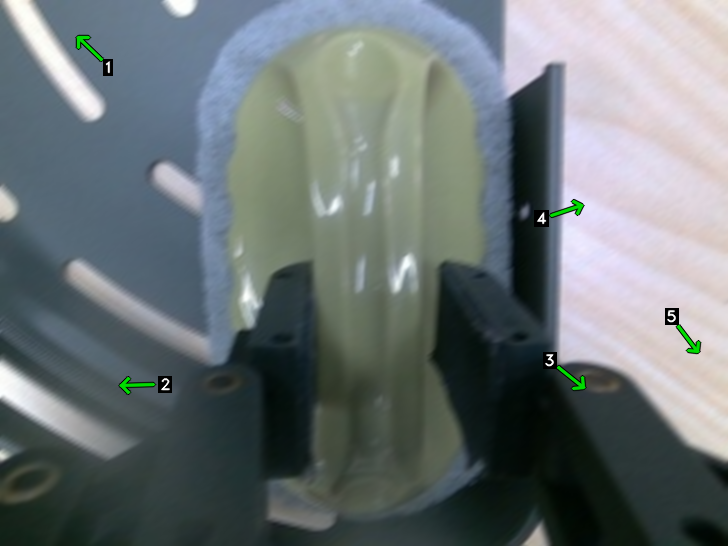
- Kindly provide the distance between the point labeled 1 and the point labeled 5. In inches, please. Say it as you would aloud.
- Eight inches
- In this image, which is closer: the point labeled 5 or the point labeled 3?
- The point labeled 3
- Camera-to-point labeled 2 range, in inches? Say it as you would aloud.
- Six inches
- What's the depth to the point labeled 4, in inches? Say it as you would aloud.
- Six inches
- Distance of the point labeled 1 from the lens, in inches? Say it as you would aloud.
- Five inches
